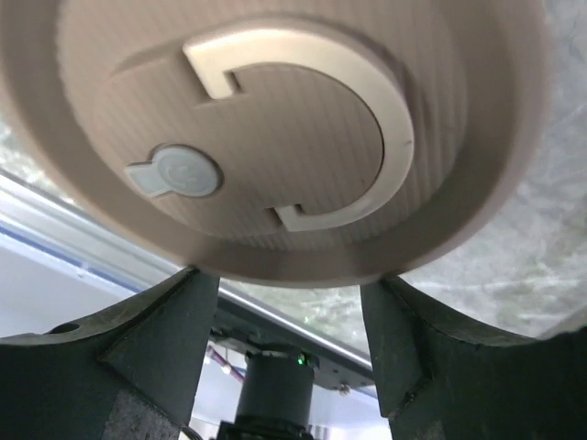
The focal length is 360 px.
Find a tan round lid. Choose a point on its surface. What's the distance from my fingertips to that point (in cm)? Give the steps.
Where the fingertips would meet: at (287, 262), depth ≈ 14.9 cm
Tan round lid: at (296, 142), depth ≈ 7.7 cm
Ahead = object depth - fingertip depth = 7.7 - 14.9 = -7.2 cm
Right of the fingertips ≈ 0.5 cm
Down from the fingertips ≈ -3.5 cm
Total distance = sqrt(ahead^2 + right^2 + down^2) = sqrt((-7.2)^2 + 0.5^2 + (-3.5)^2) = 8.0 cm
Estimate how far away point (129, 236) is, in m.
0.108
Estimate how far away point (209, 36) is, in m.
0.062
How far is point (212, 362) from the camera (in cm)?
42.0
